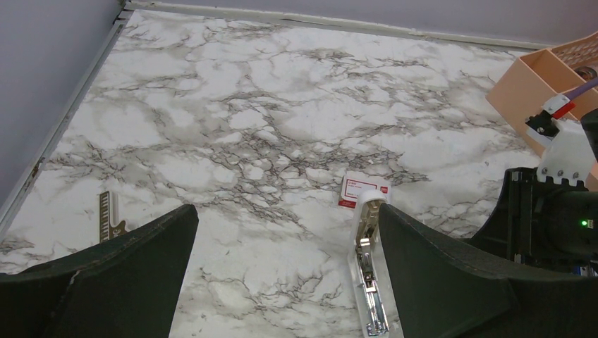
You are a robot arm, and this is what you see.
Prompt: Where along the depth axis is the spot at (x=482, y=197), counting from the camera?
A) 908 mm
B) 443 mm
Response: B

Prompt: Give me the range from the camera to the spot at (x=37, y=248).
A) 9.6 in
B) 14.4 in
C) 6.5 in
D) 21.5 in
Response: B

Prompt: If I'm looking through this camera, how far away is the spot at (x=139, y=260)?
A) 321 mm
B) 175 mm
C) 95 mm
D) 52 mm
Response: C

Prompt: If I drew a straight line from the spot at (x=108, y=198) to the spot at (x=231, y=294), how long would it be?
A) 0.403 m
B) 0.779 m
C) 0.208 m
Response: C

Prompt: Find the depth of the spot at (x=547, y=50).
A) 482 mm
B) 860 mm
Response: A

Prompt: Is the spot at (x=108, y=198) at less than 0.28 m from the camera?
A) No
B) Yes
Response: A

